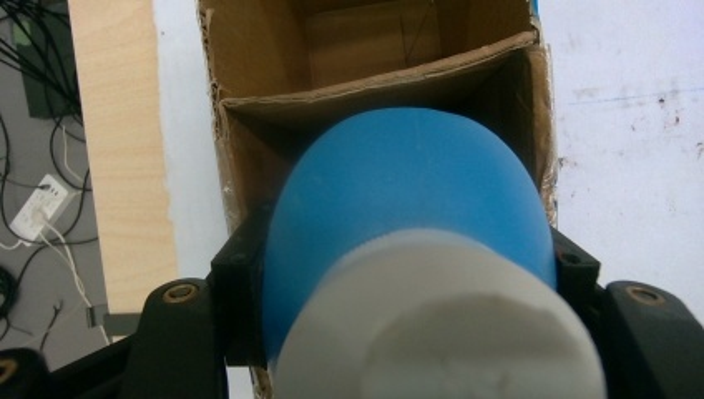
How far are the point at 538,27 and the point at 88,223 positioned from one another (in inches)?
49.66

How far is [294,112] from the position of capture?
126 millimetres

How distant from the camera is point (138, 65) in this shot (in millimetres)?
310

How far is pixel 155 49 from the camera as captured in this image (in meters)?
0.307

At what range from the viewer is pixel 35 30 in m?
0.942

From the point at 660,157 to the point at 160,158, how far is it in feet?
1.270

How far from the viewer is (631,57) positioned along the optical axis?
9.74 inches

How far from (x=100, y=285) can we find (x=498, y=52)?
127.6 centimetres

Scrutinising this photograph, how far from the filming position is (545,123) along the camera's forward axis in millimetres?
104

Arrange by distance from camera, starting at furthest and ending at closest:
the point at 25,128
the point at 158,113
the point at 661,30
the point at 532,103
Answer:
the point at 25,128 → the point at 158,113 → the point at 661,30 → the point at 532,103

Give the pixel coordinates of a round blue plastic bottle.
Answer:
[405,200]

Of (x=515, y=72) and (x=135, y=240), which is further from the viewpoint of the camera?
(x=135, y=240)

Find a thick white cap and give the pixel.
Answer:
(440, 325)

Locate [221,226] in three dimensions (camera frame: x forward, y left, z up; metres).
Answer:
(0.293, 0.106, -0.022)

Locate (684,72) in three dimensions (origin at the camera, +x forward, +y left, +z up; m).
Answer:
(0.244, -0.226, 0.087)

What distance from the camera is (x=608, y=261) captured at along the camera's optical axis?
257 mm

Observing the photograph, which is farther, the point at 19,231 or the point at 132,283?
the point at 19,231

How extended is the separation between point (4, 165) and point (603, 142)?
1.470 metres

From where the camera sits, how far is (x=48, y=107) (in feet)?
3.302
